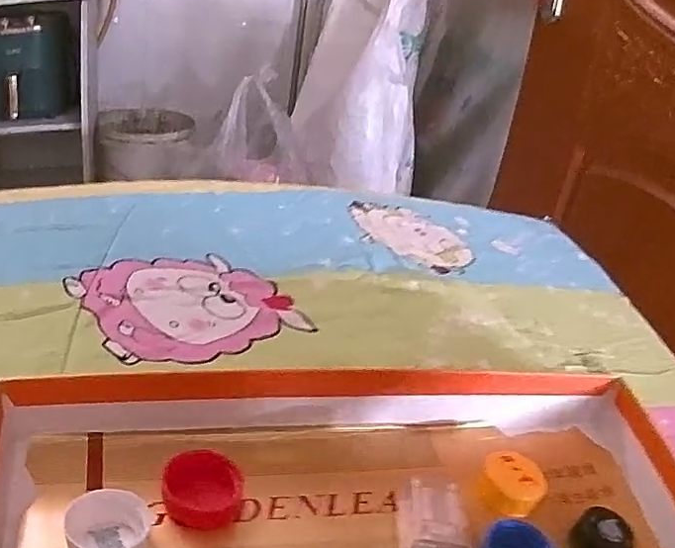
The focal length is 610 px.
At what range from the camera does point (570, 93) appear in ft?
2.852

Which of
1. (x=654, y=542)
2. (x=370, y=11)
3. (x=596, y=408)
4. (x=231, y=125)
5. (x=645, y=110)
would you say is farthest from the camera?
(x=370, y=11)

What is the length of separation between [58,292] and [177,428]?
0.134m

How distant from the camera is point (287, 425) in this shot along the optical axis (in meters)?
0.250

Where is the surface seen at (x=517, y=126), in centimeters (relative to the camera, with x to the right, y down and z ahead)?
(31.4, -26.6, 100.4)

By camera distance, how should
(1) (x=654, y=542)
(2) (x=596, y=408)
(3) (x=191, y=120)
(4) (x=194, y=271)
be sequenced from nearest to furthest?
(1) (x=654, y=542), (2) (x=596, y=408), (4) (x=194, y=271), (3) (x=191, y=120)

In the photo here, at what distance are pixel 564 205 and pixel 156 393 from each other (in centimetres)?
81.1

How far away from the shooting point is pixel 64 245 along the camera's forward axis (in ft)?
1.193

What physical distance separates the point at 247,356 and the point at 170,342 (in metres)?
0.040

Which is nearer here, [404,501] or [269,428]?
[404,501]

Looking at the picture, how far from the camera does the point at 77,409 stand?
0.713 feet

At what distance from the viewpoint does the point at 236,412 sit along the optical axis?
0.240m

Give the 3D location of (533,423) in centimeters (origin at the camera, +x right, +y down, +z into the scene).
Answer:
(10.0, 6.8, 28.7)

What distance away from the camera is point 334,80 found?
139.9 centimetres

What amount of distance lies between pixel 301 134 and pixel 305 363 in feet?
4.164

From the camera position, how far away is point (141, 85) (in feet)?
5.876

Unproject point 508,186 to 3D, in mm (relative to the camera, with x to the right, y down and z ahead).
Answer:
(300, -164, 1036)

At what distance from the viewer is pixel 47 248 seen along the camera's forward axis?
0.358 meters

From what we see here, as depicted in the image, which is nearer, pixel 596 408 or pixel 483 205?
pixel 596 408

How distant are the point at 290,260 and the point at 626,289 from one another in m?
0.575

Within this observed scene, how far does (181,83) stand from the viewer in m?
1.839

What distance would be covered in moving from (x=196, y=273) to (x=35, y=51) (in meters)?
1.321
